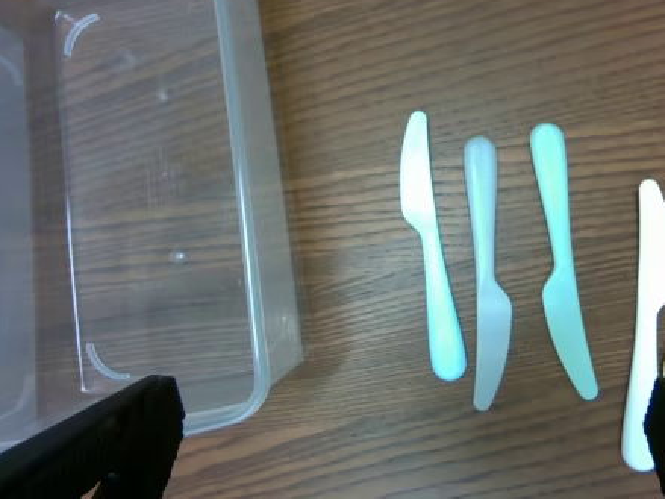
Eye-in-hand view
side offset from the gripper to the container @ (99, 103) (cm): 23.2 left
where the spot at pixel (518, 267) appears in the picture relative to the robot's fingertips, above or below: above
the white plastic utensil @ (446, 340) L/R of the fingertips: right
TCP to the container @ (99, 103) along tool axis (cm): 29.5
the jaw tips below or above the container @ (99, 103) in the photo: below
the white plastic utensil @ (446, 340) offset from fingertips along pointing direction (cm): 18.4
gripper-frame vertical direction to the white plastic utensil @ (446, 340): down
